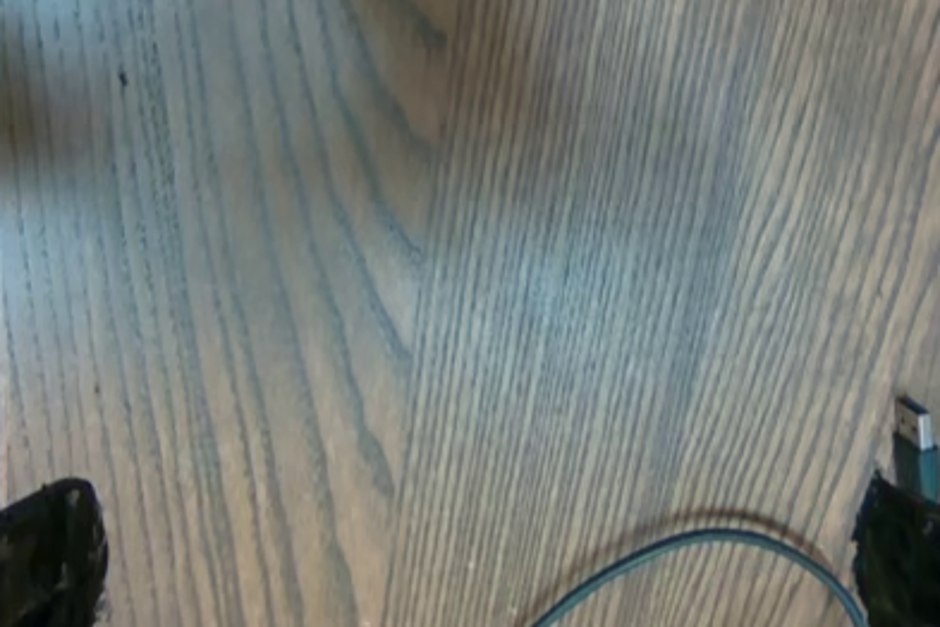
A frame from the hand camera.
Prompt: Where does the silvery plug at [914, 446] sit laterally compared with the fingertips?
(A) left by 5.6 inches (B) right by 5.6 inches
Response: B

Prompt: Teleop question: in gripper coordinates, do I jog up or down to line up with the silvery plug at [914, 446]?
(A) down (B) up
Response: A

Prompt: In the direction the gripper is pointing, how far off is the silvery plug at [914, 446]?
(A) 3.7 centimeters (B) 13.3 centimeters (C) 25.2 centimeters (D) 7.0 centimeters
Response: B

